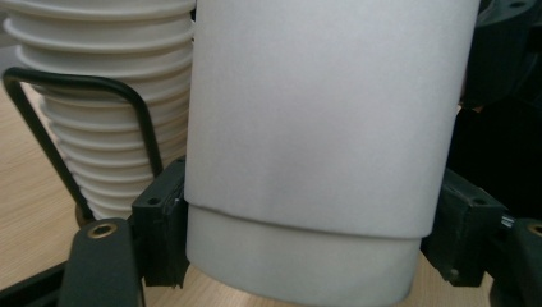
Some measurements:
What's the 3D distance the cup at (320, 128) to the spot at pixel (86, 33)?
approximately 11.5 centimeters
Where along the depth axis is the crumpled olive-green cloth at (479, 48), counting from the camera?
crumpled olive-green cloth not visible
